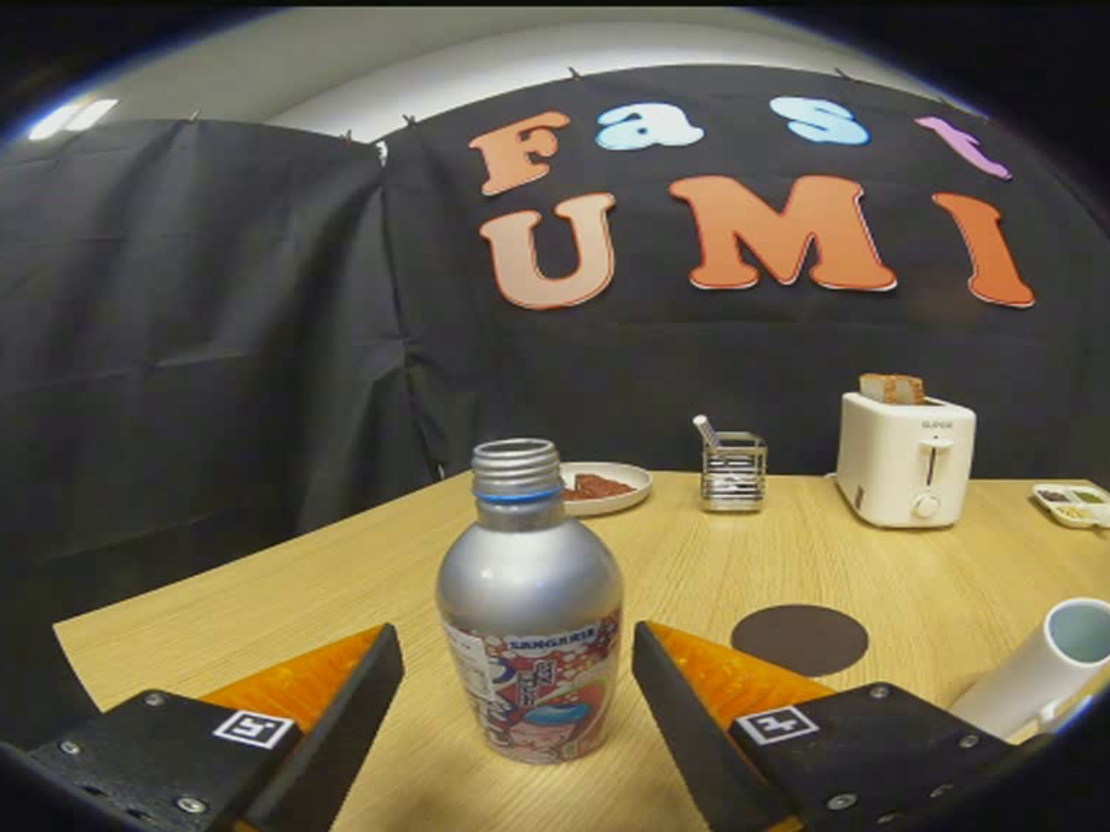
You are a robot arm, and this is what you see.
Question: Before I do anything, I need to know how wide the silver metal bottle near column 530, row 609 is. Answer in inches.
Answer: roughly 2.7 in

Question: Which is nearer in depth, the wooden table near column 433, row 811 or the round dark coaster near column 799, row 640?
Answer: the wooden table

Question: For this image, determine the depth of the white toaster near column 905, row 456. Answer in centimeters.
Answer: roughly 38.4 cm

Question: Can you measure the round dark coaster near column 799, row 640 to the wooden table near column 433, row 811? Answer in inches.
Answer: roughly 10.7 in

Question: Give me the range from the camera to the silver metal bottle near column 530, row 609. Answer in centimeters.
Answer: roughly 15.5 cm

